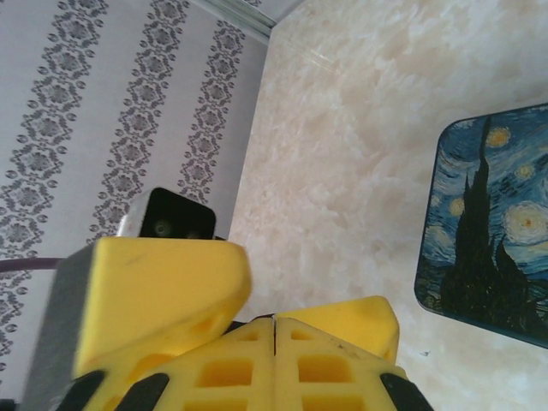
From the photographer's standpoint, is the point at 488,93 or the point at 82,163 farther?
the point at 82,163

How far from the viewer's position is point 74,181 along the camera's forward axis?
0.58 meters

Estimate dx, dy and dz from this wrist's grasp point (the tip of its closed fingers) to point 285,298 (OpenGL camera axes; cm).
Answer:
(1.5, -8.7, -37.0)

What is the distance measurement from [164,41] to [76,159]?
0.943 feet

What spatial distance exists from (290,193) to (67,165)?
15.27 inches

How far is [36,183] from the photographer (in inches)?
21.61

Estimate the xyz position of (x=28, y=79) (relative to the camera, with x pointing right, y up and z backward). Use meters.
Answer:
(-0.400, 0.212, -0.543)

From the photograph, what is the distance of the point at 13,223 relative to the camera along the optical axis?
20.99 inches

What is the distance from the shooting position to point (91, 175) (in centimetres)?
59.2

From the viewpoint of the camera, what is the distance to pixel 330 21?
533 millimetres

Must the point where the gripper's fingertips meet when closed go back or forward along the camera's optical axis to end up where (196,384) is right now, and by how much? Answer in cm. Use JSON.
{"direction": "back", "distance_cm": 3.1}

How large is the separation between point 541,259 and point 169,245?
185mm

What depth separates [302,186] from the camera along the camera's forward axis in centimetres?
49.2

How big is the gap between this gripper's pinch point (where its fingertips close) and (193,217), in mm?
107

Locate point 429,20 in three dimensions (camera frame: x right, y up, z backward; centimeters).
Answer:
(16.9, 20.6, -36.3)

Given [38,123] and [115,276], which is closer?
[115,276]

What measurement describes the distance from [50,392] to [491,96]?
13.64 inches

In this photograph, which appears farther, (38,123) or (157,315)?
(38,123)

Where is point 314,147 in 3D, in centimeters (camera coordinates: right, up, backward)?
(5.9, 8.9, -48.9)

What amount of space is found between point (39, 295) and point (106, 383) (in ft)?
2.00

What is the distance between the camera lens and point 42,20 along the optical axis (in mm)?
553

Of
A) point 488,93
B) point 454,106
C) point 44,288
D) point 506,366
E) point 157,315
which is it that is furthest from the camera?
point 44,288

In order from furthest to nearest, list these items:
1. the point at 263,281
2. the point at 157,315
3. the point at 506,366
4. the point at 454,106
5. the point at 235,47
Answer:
the point at 235,47
the point at 263,281
the point at 454,106
the point at 506,366
the point at 157,315

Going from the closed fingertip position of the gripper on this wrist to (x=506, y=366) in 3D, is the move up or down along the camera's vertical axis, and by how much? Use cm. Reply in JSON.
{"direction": "down", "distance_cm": 7.5}

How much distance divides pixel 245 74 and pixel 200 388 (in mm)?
769

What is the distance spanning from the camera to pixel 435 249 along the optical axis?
219 mm

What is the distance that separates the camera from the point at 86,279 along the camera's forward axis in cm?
8.0
